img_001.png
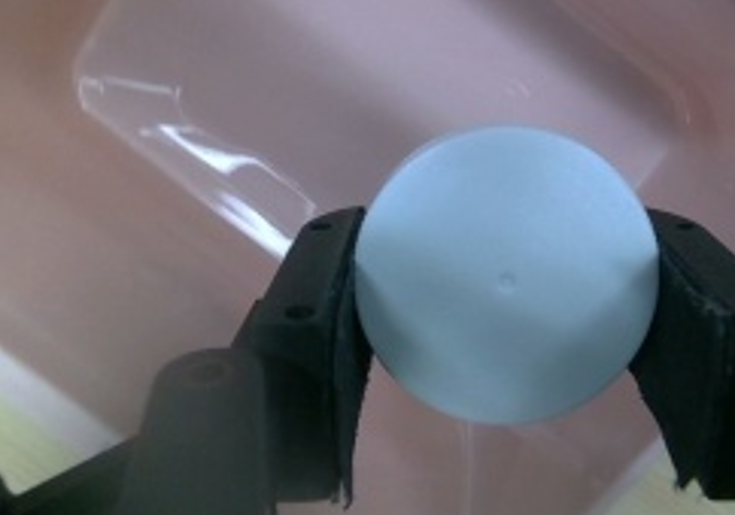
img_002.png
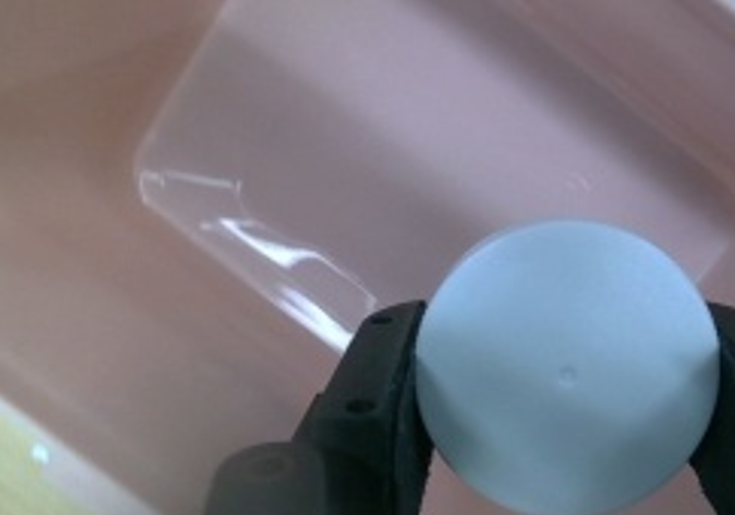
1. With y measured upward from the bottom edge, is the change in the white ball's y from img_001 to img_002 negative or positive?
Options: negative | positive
negative
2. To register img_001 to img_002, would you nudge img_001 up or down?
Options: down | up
down
